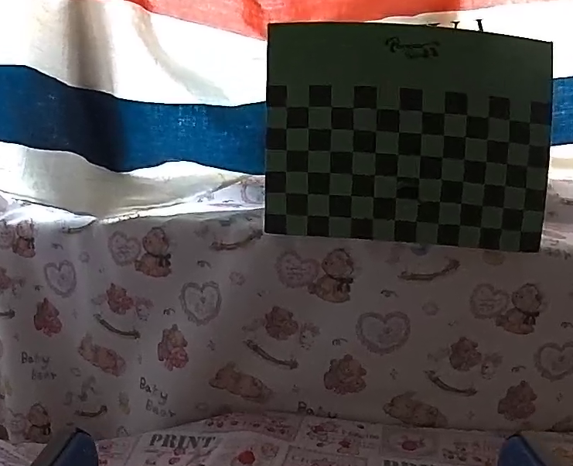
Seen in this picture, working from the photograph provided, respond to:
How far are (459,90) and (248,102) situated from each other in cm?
16.6

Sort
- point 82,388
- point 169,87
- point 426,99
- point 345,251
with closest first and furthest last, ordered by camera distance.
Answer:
point 426,99 < point 345,251 < point 169,87 < point 82,388

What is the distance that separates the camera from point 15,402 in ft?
1.167

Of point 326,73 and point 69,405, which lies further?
point 69,405

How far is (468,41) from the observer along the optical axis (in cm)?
24.9

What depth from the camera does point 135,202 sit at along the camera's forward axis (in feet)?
1.184

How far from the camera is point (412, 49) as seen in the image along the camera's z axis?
257 millimetres

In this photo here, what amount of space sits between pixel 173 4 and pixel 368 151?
0.190 metres

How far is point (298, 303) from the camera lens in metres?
0.325

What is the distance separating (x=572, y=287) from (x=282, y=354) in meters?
0.213

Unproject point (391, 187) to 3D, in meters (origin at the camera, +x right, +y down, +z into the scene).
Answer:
(0.062, -0.028, 0.277)

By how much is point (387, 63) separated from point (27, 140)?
0.271m

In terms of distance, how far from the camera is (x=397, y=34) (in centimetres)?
25.7

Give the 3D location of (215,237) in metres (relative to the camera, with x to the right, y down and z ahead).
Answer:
(-0.050, 0.003, 0.332)

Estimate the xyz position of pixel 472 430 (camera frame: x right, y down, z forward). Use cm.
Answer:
(14.1, 14.5, 31.6)

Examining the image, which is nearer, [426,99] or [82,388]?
[426,99]

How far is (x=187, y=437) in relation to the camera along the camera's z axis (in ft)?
1.052

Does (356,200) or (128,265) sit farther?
(128,265)

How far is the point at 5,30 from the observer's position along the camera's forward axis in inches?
12.40

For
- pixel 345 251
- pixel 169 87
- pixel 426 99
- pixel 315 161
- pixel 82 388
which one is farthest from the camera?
pixel 82 388

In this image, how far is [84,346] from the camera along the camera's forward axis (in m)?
0.371

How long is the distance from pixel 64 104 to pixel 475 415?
397mm

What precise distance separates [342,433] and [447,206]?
0.568 feet
